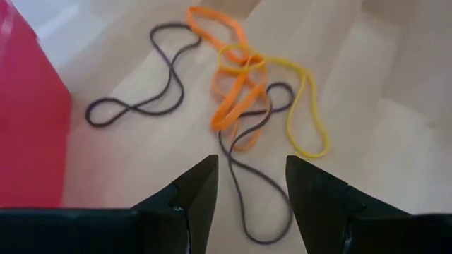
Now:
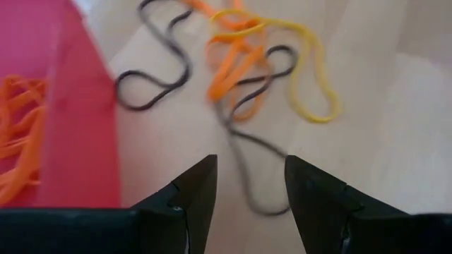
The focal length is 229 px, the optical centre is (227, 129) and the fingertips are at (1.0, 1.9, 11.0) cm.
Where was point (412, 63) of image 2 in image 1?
[394, 108]
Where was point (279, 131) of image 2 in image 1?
[274, 164]
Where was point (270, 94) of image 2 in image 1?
[267, 128]
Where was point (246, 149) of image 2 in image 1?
[244, 179]
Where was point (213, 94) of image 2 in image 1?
[218, 123]
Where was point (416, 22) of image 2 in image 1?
[399, 72]
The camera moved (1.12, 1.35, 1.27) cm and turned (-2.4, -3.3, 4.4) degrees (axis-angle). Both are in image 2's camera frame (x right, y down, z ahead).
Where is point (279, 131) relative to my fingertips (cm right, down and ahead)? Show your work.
Match in image 1: (274, 164)
Lens distortion: small
Corrected for the turn = (274, 164) rotated by (2.4, 3.3, -4.4) degrees = (290, 150)
Disparity in y = 150 - 131 = 19 px
Pixels from centre = 150 - 129 = 21 px
Depth = (focal length × move down - pixels from centre × move ahead) / disparity = (229 × 1.35 - 21 × 1.27) / 19 = (309.15 - 26.67) / 19 = 282.48 / 19 = 14.9 cm
Right of the camera = (x - centre x) × depth / focal length = (279 - 227) × 14.9 / 229 = 3.4 cm
Down from the camera = (y - centre y) × depth / focal length = (131 - 129) × 14.9 / 229 = 0.1 cm
Offset = (right, down, depth) - fingertips = (3.4, 0.1, 14.9) - (1.0, 1.9, 11.0) = (2.4, -1.8, 3.9) cm
Between the fingers? no
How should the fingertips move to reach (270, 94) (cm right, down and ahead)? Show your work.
Match in image 1: (267, 128)
Lens distortion: small
Corrected for the turn = (267, 128) rotated by (2.4, 3.3, -4.4) degrees = (280, 115)
Disparity in y = 115 - 94 = 21 px
Pixels from centre = 115 - 129 = -14 px
Depth = (focal length × move down - pixels from centre × move ahead) / disparity = (229 × 1.35 - (-14) × 1.27) / 21 = (309.15 - (-17.78)) / 21 = 326.93 / 21 = 15.6 cm
Right of the camera = (x - centre x) × depth / focal length = (270 - 227) × 15.6 / 229 = 2.9 cm
Down from the camera = (y - centre y) × depth / focal length = (94 - 129) × 15.6 / 229 = -2.4 cm
Offset = (right, down, depth) - fingertips = (2.9, -2.4, 15.6) - (1.0, 1.9, 11.0) = (1.9, -4.3, 4.6) cm
Between the fingers? no
